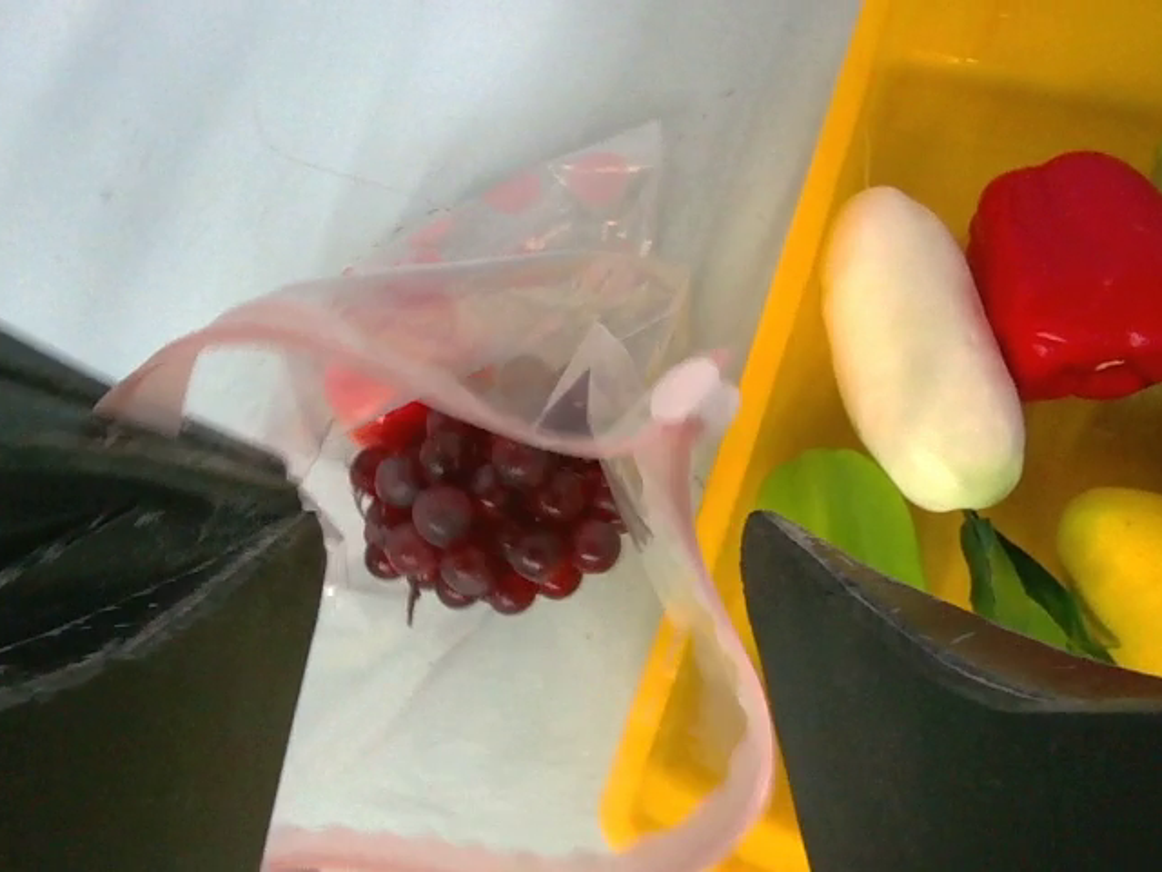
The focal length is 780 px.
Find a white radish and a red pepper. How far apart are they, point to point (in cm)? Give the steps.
White radish: at (926, 386), depth ≈ 28.2 cm
Red pepper: at (1097, 267), depth ≈ 26.9 cm
Gap across the image ≈ 6.7 cm
Depth gap = 28.2 − 26.9 = 1.3 cm
Straight-line distance = √(gap across the image² + depth gap²) = √(6.7² + 1.3²) = 6.8 cm
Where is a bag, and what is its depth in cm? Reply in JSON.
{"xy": [552, 331], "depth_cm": 37.1}
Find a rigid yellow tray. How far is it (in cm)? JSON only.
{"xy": [984, 82], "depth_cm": 34.3}
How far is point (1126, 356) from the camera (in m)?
0.271
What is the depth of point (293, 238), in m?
0.420
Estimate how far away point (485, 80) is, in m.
0.408
